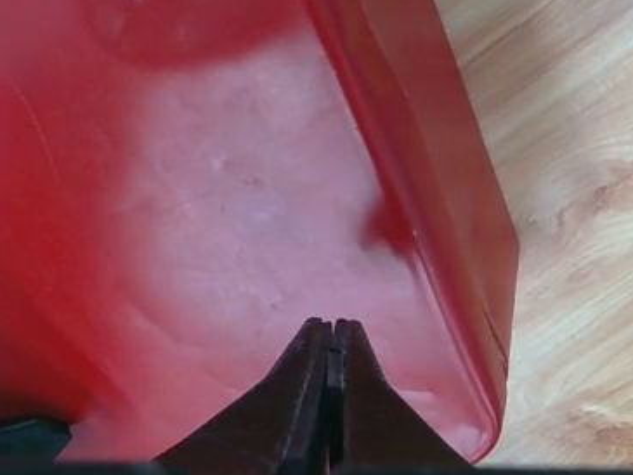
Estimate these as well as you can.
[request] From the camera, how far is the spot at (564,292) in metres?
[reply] 0.237
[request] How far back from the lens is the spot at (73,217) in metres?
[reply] 0.179
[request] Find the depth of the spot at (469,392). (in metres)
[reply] 0.171
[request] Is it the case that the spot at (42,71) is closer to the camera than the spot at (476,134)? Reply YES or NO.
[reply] YES
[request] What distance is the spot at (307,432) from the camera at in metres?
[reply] 0.089
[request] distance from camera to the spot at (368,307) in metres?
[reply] 0.166
